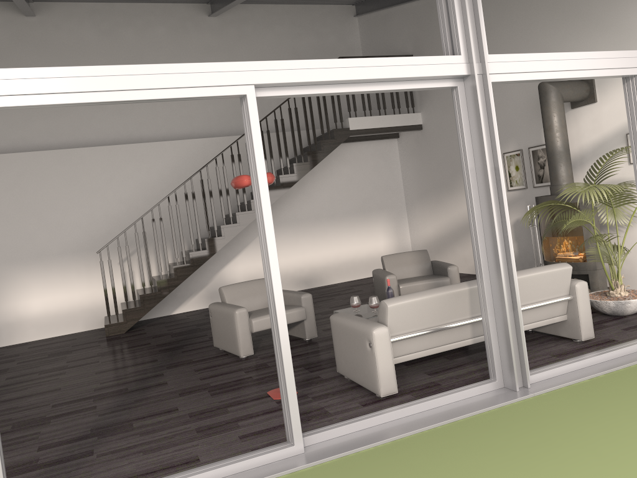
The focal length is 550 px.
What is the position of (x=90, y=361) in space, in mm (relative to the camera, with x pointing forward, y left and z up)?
(6656, 2753, -1741)

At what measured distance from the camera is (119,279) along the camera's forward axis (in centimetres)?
926

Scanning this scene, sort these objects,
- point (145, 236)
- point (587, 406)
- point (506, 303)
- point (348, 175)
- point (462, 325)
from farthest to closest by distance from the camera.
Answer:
point (348, 175), point (145, 236), point (462, 325), point (506, 303), point (587, 406)

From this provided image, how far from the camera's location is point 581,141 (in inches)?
276

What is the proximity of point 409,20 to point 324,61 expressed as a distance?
7.58 metres

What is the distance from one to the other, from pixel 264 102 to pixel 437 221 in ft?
14.0

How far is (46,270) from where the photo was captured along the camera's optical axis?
8871 millimetres

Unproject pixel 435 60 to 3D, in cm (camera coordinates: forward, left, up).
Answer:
(370, -79, 105)

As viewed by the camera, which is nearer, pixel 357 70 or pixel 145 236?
pixel 357 70

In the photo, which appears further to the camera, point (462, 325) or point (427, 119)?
point (427, 119)

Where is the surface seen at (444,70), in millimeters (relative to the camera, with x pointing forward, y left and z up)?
(3717, -850, 995)

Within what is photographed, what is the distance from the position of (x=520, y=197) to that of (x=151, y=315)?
6293 mm

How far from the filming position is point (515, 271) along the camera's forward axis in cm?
388

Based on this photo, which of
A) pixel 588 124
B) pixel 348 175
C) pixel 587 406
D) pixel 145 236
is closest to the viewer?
pixel 587 406

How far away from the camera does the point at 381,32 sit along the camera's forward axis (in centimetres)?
1130

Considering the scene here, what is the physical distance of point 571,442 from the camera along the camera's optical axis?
9.81 feet

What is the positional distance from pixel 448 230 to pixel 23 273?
7167 millimetres

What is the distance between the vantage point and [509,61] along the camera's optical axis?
154 inches

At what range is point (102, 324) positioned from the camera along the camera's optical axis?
9141 mm

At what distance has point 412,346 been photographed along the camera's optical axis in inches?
167

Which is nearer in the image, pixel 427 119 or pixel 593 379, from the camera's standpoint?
pixel 593 379

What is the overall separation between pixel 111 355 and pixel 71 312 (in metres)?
2.55

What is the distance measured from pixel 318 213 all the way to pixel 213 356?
4.94 metres
